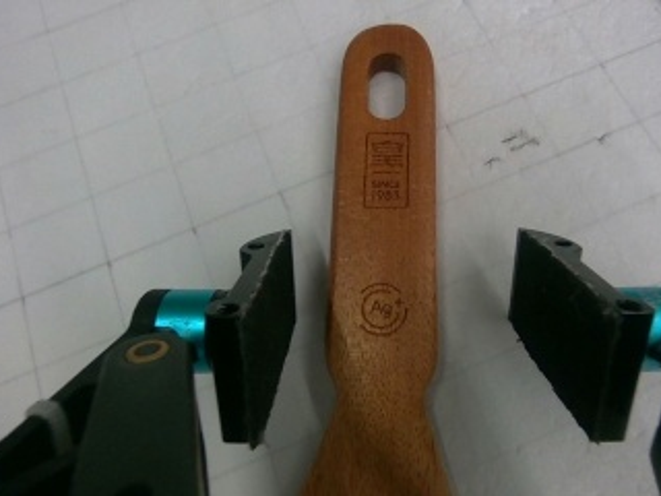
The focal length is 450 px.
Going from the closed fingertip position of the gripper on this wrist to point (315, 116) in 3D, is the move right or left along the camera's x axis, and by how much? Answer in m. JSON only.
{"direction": "left", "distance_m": 0.020}

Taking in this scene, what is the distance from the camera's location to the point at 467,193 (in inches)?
4.46

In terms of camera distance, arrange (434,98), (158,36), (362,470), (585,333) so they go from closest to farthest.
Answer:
(585,333)
(362,470)
(434,98)
(158,36)

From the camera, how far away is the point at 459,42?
0.125m

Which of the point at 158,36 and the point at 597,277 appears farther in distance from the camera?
the point at 158,36

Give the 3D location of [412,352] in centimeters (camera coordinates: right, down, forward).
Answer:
(1.8, 2.3, 9.6)

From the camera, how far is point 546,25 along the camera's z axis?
0.124 metres

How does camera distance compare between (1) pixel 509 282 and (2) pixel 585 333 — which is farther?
(1) pixel 509 282

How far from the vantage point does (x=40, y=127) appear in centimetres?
13.4

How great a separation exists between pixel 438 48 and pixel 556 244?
0.073 metres

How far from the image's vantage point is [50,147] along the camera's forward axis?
0.131 meters

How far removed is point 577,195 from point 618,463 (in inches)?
2.47

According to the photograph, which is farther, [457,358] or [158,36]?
[158,36]

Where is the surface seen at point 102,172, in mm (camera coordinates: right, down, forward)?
(-63, -21, 127)

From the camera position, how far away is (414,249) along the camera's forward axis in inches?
4.00

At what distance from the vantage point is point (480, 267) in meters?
0.108

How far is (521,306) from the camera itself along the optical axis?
8.5 cm

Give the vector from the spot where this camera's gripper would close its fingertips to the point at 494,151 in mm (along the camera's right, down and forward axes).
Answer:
(28, -32, 4)

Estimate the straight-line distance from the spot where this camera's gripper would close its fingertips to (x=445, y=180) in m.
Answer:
0.028

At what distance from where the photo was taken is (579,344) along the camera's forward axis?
68 millimetres

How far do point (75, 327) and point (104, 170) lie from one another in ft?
0.141

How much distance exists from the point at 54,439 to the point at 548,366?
7.6cm

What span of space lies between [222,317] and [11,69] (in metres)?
0.127

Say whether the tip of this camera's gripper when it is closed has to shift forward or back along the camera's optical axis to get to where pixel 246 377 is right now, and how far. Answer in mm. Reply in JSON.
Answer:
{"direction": "back", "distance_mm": 45}

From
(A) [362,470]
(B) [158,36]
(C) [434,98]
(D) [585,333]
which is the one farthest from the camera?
(B) [158,36]

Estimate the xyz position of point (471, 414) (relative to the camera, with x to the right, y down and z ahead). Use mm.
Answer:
(32, 38, 100)

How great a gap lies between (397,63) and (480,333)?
0.243ft
